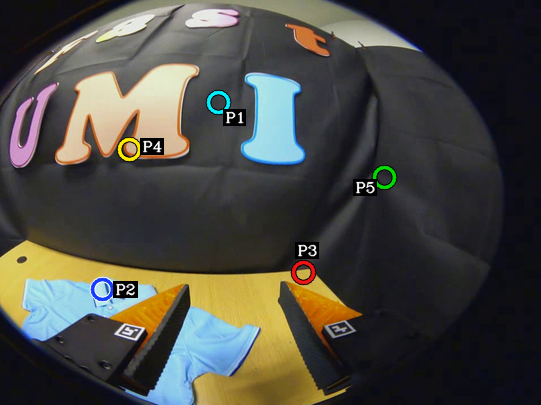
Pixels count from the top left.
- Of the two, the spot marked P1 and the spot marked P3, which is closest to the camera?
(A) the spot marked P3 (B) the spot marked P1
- B
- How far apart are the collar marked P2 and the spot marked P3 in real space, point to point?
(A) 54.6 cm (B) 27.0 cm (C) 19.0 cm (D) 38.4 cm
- A
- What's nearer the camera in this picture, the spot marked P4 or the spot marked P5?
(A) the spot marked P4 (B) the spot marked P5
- A
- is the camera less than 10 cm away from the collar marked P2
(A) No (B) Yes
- A
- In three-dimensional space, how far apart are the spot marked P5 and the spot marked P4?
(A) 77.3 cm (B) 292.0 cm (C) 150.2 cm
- A
